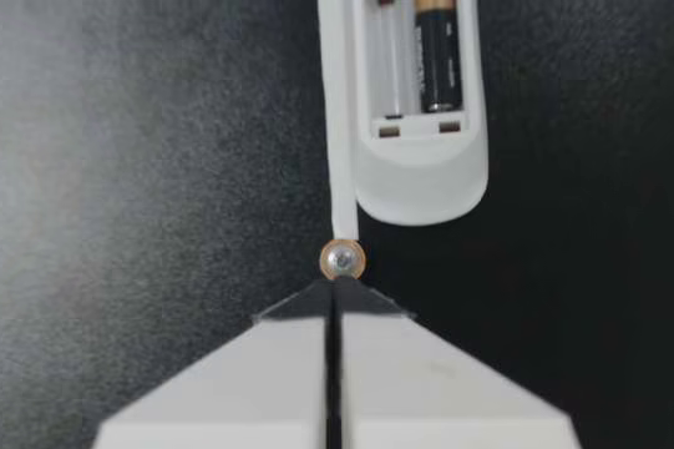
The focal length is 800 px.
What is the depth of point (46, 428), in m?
0.293
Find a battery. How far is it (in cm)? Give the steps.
Pixel: (436, 36)
Opposite edges: (418, 56), (459, 54)
Size in the image = sqrt((459 - 418)**2 + (56 - 54)**2) = 41 px
Physical size ~ 1.3 cm
Depth = focal length * physical size / size in the image = 800 * 1.3 / 41 = 25.4 cm
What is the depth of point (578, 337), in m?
0.281
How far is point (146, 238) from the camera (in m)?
0.290
